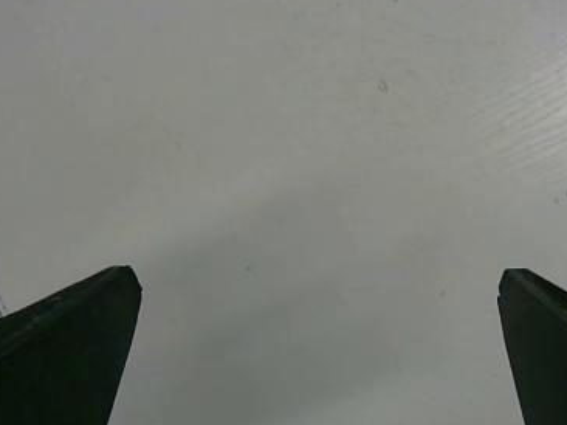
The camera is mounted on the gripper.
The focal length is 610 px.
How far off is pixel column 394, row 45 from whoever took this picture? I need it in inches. I'd estimate 14.2in.
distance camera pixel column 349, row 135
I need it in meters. Approximately 0.371m.
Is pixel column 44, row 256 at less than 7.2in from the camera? no
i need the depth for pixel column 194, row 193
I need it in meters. Around 0.400m.
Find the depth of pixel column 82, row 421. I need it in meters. It's about 0.124m away.
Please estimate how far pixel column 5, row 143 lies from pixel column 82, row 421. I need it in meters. It comes to 0.357m.
